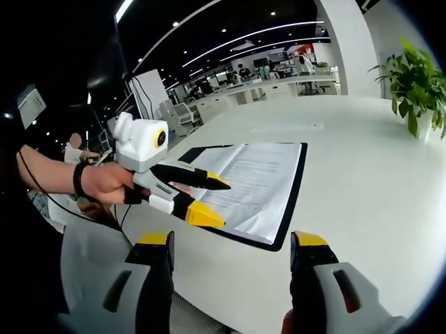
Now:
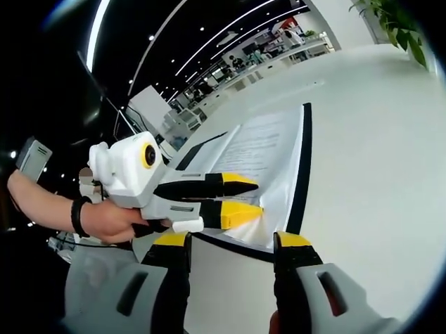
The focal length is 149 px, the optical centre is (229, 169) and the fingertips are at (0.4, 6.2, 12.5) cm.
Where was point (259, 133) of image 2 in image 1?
[262, 158]
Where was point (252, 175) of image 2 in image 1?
[254, 189]
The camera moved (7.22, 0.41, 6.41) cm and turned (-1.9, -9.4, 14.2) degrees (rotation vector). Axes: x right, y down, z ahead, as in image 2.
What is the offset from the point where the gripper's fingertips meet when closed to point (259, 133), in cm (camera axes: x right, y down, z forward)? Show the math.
In image 1: (262, 158)
Lens distortion: small
With the camera's turn undone = (262, 158) rotated by (1.9, 9.4, -14.2) degrees = (284, 141)
Disparity in x = 284 - 259 = 25 px
Pixels from centre = 284 - 229 = 55 px
Depth = (focal length × move right - pixels from centre × move ahead) / disparity = (149 × 7.22 - 55 × 6.41) / 25 = (1075.78 - 352.55) / 25 = 723.23 / 25 = 28.9 cm
Right of the camera ≈ 6.2 cm
Down from the camera ≈ -7.2 cm
Offset = (right, down, depth) - fingertips = (6.2, -7.2, 28.9) - (0.4, 6.2, 12.5) = (5.8, -13.4, 16.4) cm
Between the fingers? no
